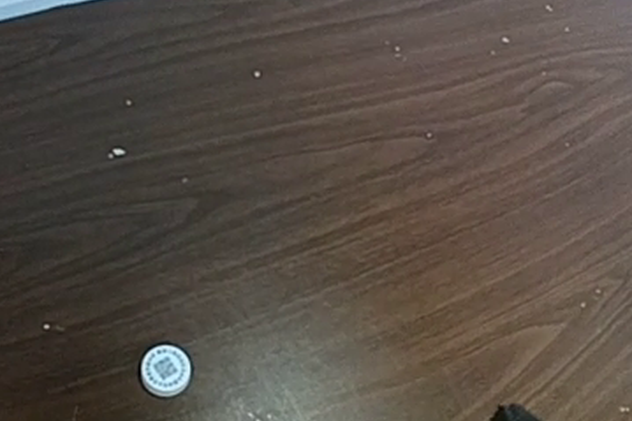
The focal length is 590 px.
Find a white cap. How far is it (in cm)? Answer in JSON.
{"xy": [166, 367], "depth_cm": 33.6}
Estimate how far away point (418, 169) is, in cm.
45.8
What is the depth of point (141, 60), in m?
0.492
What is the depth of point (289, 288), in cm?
38.6
